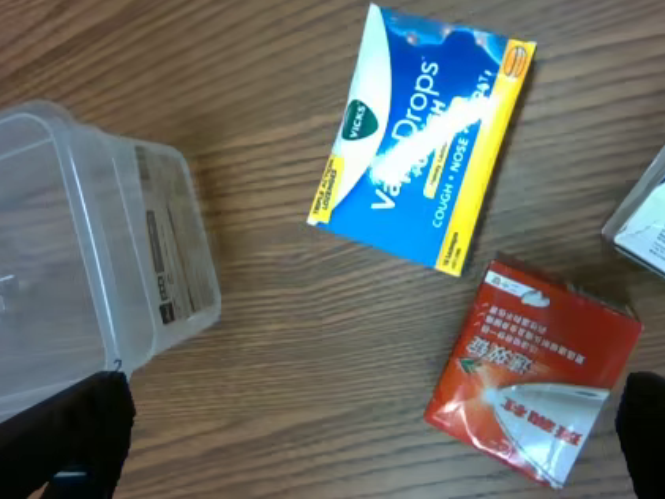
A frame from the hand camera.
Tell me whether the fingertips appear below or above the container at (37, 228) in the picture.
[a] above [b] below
[b]
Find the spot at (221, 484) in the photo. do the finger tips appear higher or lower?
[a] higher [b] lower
[a]
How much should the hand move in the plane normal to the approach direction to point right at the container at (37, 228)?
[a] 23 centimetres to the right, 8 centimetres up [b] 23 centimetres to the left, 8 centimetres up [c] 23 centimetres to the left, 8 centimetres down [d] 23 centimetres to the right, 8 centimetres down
[c]
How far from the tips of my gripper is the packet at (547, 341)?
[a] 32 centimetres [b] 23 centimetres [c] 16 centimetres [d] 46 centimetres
[c]
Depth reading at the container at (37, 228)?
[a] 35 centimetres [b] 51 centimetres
[a]
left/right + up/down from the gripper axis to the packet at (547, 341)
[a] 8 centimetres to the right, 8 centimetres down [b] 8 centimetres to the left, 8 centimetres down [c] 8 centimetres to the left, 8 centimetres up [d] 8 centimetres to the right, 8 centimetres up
[a]
